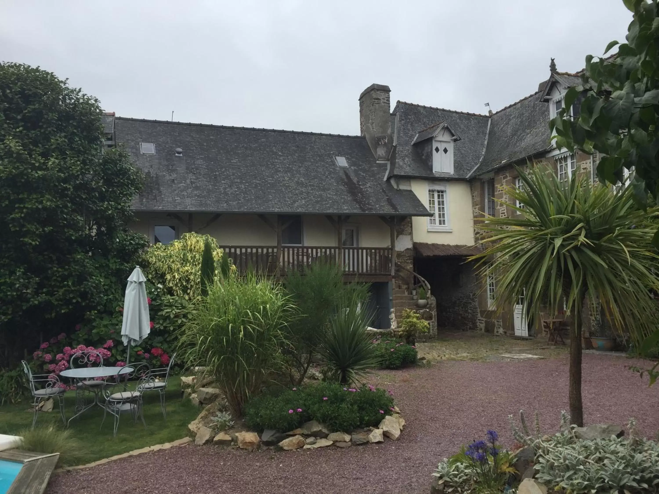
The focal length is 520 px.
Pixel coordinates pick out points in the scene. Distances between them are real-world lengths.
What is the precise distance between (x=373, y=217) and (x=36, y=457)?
542 inches

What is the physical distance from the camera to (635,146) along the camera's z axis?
191 centimetres

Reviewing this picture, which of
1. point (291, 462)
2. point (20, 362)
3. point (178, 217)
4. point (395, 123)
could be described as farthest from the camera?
point (395, 123)

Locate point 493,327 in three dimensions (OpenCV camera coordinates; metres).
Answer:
(5.80, 2.85, 18.30)

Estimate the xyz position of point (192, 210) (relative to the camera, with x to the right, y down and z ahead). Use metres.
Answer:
(-3.90, -1.04, 14.76)

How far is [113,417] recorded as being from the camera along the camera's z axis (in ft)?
25.3

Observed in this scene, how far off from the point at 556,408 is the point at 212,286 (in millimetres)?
5257

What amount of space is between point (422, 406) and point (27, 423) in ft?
18.7

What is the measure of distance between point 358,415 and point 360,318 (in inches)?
60.5

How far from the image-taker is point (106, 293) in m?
10.2

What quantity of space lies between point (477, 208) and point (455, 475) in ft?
49.7

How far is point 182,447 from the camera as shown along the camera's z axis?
245 inches

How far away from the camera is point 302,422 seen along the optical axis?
6285 millimetres

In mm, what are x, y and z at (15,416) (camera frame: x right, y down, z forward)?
(-4766, 2574, 7863)

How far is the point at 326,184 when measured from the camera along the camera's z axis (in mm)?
17641

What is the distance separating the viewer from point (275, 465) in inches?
215

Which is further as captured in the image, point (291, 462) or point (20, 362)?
point (20, 362)

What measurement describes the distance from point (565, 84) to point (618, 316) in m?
12.5

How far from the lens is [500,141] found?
1900 centimetres

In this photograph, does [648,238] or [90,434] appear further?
[90,434]

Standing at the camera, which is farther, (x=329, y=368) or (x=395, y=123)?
(x=395, y=123)

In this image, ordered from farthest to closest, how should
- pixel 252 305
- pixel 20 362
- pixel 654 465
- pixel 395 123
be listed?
pixel 395 123, pixel 20 362, pixel 252 305, pixel 654 465

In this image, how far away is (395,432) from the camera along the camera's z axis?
6.27 m
